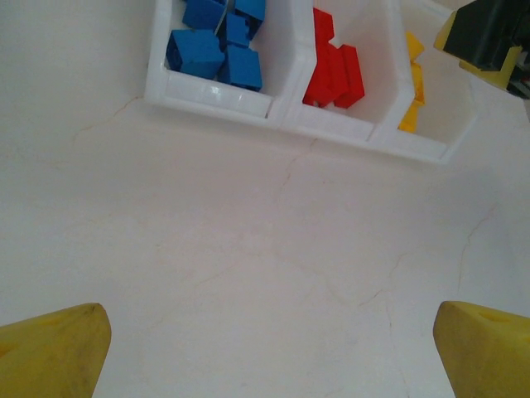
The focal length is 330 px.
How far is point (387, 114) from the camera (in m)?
0.34
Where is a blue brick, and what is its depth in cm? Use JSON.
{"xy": [203, 14], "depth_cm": 30.0}
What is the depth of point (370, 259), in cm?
35.2
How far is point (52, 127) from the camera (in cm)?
24.5
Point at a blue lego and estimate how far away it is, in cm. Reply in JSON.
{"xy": [240, 70], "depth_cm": 29.5}
